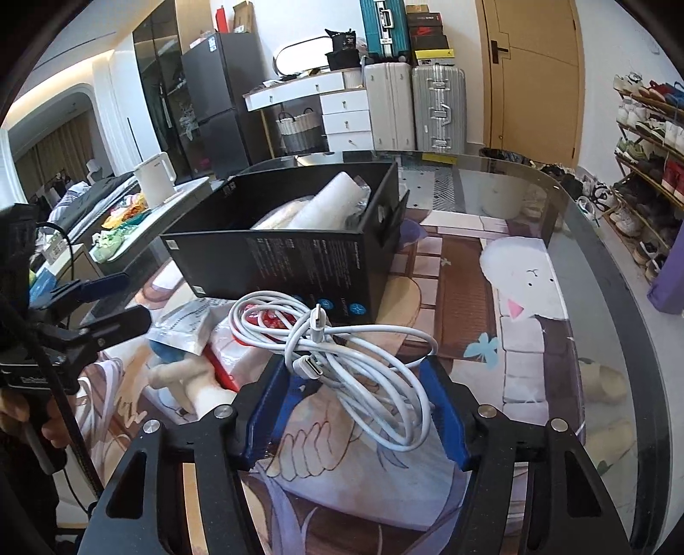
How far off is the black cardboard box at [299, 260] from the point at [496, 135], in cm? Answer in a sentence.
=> The distance is about 243 centimetres.
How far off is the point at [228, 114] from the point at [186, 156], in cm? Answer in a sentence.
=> The distance is about 97 centimetres.
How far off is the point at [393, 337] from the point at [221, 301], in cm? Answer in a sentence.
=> The distance is about 14 centimetres.
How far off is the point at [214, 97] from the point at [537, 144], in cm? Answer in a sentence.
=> The distance is about 289 centimetres.
